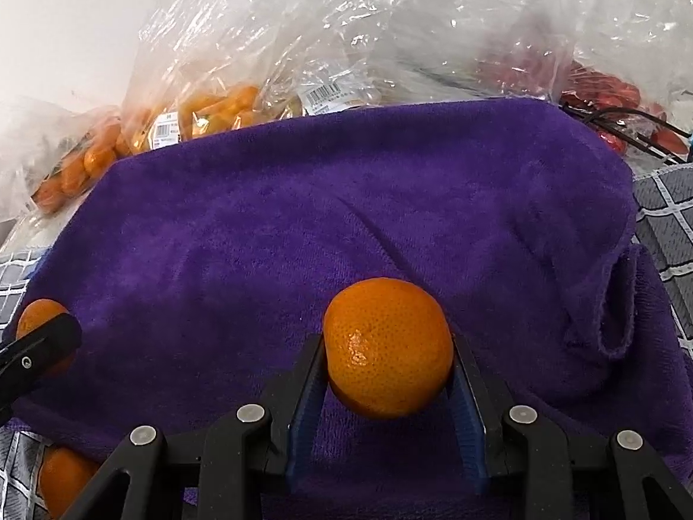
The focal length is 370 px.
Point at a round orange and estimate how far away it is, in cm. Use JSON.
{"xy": [387, 339], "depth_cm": 9.6}
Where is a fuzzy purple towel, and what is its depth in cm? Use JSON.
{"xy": [197, 269], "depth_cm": 18.3}
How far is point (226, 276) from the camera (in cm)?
17.7
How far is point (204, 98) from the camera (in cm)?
26.3
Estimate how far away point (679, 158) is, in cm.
18.6
